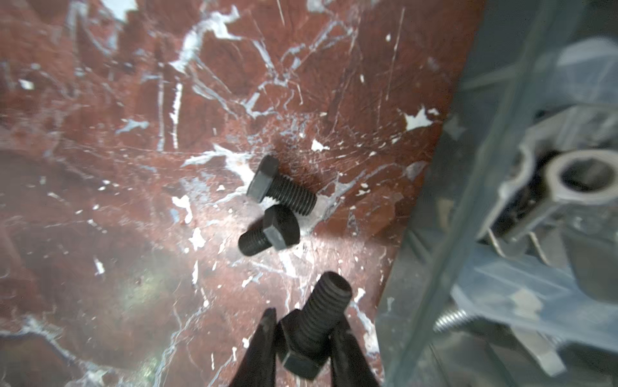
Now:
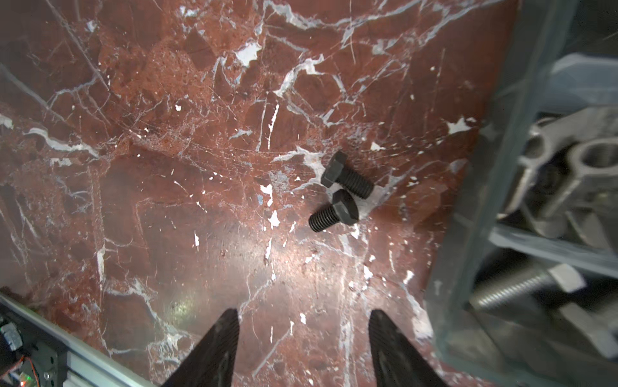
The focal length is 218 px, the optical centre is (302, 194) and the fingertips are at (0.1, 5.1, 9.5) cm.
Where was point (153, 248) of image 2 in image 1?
[42, 279]
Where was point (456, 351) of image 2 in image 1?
out of view
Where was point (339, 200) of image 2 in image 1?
[270, 224]
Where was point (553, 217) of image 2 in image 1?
[519, 241]
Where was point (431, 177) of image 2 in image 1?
[384, 184]
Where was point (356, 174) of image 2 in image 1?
[292, 185]
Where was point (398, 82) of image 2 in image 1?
[343, 56]
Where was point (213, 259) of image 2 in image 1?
[126, 287]
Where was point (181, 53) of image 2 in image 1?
out of view
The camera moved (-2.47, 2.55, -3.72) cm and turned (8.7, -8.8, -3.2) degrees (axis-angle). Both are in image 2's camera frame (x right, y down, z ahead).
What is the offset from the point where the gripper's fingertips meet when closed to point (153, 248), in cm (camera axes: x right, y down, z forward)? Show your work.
Same point in image 1: (42, 279)
Lens distortion: small
With the camera's turn undone = (42, 279) rotated by (-8.7, 8.8, 3.2) degrees = (94, 290)
Disparity in x = 94 − 153 = -59 px
Pixels from centre = 94 − 302 = -208 px
Depth = (focal length × move right − pixels from centre × move ahead) ÷ disparity = (218 × (-2.47) − (-208) × (-3.72)) ÷ (-59) = (-538.46 − 773.76) ÷ (-59) = -1312.22 ÷ (-59) = 22.2 cm
Right of the camera ≈ -15.2 cm
Down from the camera ≈ 5.1 cm
Offset = (right, down, depth) − fingertips = (-15.2, 5.1, 22.2) − (0.1, 5.1, 9.5) = (-15.3, 0.0, 12.7) cm
Would closing now pinch that exact spot? no
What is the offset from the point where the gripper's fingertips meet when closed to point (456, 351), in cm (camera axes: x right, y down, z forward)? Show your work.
Same point in image 1: out of view, so can't triangulate
Depth ≈ 11.3 cm
Right of the camera ≈ 8.1 cm
Down from the camera ≈ 7.6 cm
Offset = (right, down, depth) − fingertips = (8.1, 7.6, 11.3) − (0.1, 5.1, 9.5) = (8.0, 2.5, 1.8) cm
Would closing now pinch that exact spot? no
